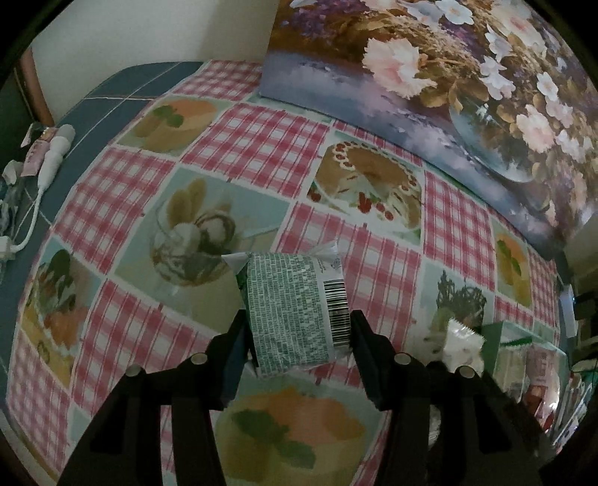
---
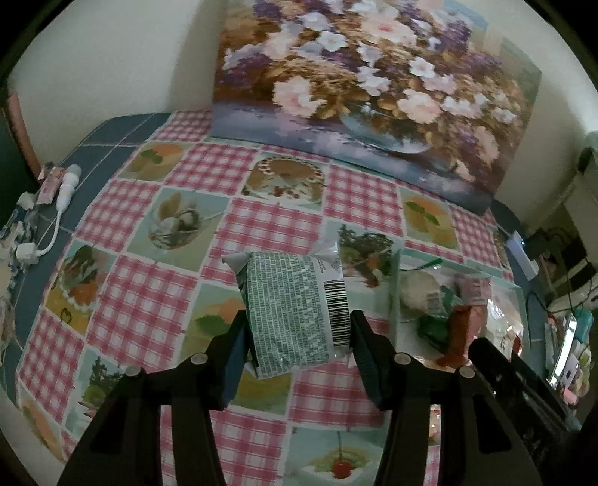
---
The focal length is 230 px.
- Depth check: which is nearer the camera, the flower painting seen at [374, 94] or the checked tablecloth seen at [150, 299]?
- The checked tablecloth, by the look of it.
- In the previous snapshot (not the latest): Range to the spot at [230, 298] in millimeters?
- 153 millimetres, roughly.
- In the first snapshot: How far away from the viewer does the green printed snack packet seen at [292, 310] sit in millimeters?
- About 105 millimetres.
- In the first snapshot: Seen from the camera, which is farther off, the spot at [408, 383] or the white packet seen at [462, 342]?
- My answer is the white packet seen at [462, 342].
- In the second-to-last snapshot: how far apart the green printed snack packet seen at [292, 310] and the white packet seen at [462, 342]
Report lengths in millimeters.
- Somewhere around 125 millimetres.
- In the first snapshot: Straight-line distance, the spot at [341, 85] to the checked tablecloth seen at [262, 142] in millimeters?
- I'd say 120 millimetres.
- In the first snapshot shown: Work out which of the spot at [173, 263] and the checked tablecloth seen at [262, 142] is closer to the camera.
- The spot at [173, 263].
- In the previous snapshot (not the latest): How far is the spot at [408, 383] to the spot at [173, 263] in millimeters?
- roughly 164 millimetres
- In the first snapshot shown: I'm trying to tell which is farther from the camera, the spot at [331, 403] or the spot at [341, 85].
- The spot at [341, 85] lies farther out.
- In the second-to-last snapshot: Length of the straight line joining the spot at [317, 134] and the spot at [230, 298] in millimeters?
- Around 191 millimetres.
